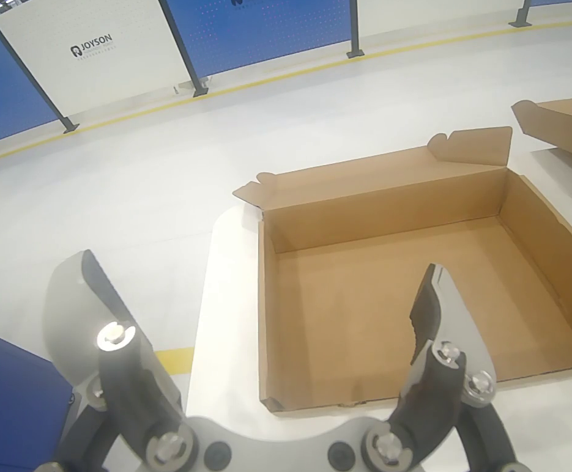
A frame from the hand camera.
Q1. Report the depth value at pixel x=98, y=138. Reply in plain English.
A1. About 2.80 m from the camera.

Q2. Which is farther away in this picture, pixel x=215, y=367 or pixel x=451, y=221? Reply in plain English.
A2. Pixel x=451, y=221 lies farther out.

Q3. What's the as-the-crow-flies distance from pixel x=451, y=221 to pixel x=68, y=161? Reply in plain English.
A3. About 3.19 m apart.

